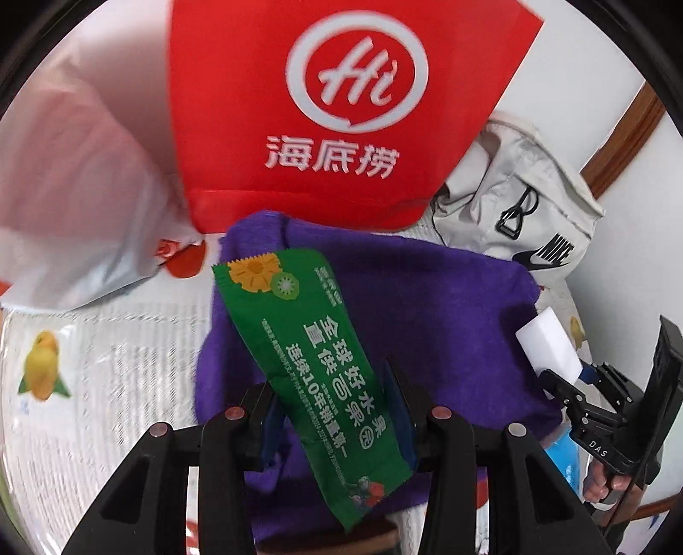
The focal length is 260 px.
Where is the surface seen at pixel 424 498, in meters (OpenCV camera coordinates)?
(0.064, 0.149, 0.143)

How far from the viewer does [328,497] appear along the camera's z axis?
0.09 metres

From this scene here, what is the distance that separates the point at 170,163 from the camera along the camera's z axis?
0.519ft

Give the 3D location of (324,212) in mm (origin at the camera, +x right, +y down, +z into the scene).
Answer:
(-11, -72, 217)

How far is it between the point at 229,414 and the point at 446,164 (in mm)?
228

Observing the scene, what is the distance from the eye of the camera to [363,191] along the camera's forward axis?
203 millimetres

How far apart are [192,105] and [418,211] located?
0.721 feet

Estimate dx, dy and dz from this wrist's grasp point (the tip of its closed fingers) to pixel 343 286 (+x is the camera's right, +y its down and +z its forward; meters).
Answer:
(0.005, -0.043, 0.090)

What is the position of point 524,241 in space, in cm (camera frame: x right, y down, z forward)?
(21.6, -6.3, 24.1)

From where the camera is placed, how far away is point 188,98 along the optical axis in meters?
0.10

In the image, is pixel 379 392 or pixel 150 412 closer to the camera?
pixel 379 392

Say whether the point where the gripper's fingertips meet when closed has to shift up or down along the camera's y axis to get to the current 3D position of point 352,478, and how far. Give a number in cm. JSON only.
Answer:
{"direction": "down", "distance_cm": 4.5}

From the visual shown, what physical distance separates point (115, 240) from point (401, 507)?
274 mm

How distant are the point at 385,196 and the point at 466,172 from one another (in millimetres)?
102

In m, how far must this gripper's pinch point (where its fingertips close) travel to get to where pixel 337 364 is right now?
0.03

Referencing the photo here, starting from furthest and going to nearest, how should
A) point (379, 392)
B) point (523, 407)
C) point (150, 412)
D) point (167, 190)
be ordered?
point (523, 407) > point (167, 190) > point (150, 412) > point (379, 392)

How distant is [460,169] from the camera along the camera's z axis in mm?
226

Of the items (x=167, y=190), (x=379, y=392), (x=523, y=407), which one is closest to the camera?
(x=379, y=392)

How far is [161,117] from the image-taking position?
0.399 ft

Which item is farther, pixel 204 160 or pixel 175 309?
pixel 175 309

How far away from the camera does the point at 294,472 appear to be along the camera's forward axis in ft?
0.47

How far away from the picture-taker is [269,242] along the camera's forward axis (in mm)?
182

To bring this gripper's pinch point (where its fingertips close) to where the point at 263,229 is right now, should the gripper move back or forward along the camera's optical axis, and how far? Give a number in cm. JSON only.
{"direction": "forward", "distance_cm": 4.7}

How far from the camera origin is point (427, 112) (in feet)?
0.46

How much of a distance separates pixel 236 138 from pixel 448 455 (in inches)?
7.45

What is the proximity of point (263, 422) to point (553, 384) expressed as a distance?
246 mm

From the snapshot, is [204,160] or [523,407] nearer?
[204,160]
